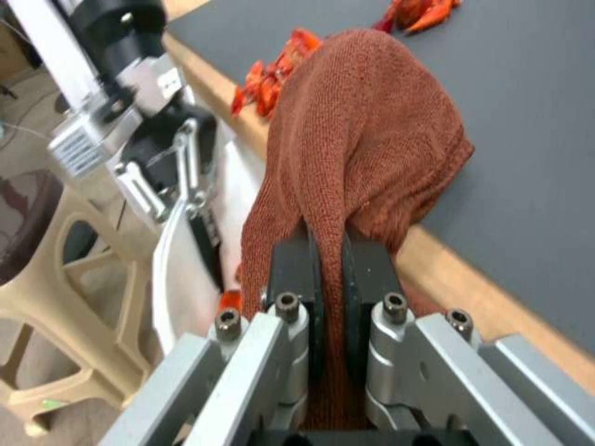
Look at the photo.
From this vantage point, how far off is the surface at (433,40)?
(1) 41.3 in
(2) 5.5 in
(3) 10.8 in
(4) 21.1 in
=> (3) 10.8 in
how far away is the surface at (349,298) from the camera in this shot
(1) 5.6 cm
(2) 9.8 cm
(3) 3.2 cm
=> (2) 9.8 cm
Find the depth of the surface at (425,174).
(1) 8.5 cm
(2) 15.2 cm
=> (2) 15.2 cm
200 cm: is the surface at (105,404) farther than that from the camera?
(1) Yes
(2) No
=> (2) No
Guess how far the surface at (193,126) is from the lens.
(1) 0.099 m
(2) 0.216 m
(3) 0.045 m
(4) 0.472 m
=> (2) 0.216 m
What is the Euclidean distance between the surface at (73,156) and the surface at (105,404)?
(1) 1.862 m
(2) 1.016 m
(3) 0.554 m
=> (2) 1.016 m
